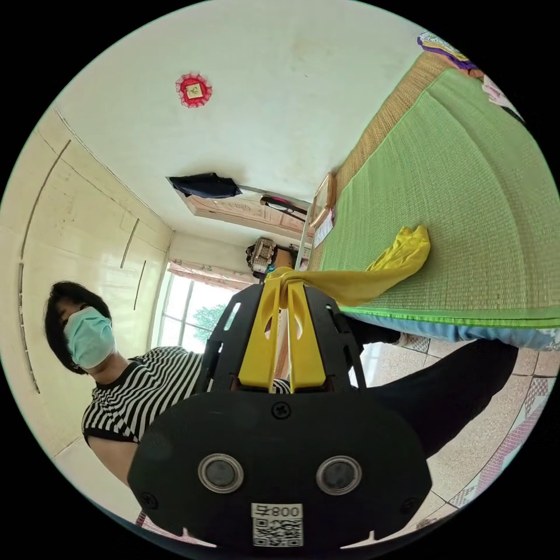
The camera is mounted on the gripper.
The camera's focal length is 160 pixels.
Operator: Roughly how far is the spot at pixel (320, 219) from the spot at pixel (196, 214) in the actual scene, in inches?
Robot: Roughly 83.2 inches in a straight line.
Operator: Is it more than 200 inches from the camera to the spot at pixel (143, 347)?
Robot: no
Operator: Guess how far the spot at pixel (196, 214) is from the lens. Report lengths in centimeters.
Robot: It's 226.9 centimeters away.
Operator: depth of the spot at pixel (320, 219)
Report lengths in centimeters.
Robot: Depth: 111.2 centimeters.
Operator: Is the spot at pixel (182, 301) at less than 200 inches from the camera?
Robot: yes
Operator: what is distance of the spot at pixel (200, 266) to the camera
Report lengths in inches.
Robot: Somewhere near 123.8 inches.
